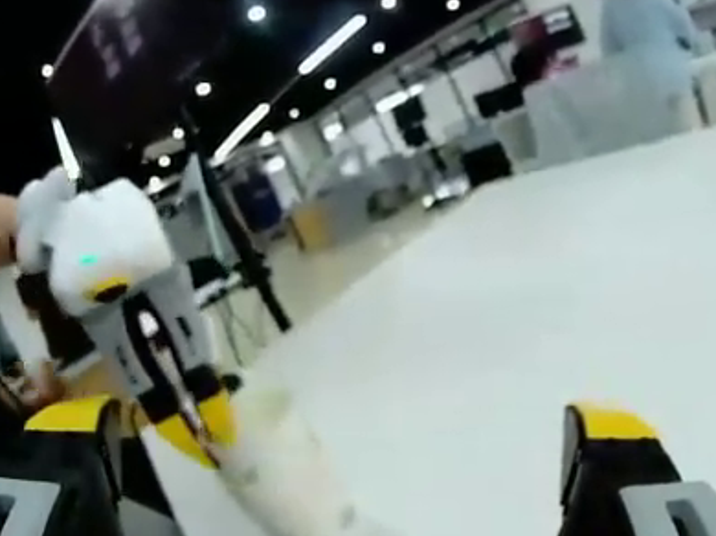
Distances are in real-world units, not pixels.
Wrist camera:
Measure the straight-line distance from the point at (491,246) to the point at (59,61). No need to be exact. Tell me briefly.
Close to 110cm.

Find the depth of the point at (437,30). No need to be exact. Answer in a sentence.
It's about 491cm away.

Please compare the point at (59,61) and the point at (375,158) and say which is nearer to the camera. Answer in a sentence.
Pretty sure it's the point at (59,61).

